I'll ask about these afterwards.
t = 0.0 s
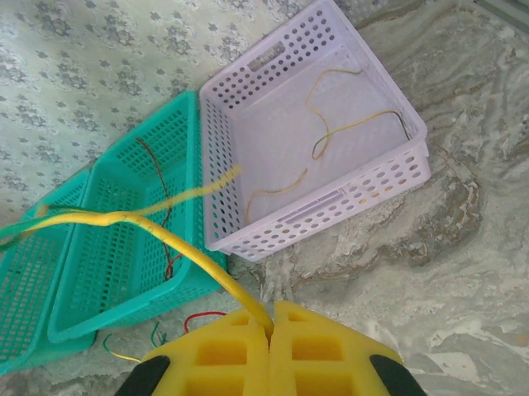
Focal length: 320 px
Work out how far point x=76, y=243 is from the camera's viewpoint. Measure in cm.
50.4 centimetres
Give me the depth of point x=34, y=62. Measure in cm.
49.6 centimetres
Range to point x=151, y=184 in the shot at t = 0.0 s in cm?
65.5 centimetres
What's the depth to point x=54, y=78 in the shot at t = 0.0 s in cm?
52.0 centimetres
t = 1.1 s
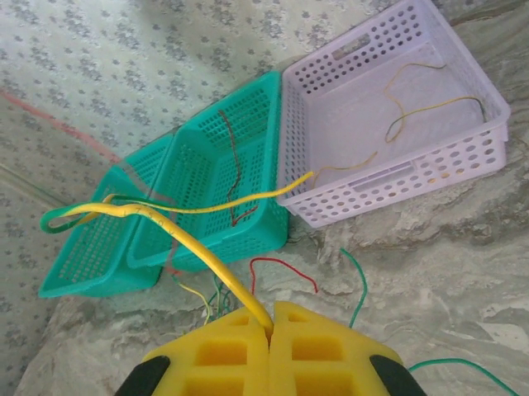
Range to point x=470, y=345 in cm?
27.4 centimetres
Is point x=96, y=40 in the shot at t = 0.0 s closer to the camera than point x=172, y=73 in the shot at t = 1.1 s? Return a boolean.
true
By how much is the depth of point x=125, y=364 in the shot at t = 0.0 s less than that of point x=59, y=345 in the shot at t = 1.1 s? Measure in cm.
20.4 centimetres
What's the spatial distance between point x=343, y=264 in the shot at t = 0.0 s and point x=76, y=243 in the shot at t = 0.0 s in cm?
41.2 centimetres
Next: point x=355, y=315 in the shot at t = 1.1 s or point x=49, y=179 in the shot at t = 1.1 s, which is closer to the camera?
point x=355, y=315 in the shot at t = 1.1 s
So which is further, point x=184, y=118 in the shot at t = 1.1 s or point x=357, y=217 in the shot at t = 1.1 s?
point x=184, y=118 in the shot at t = 1.1 s
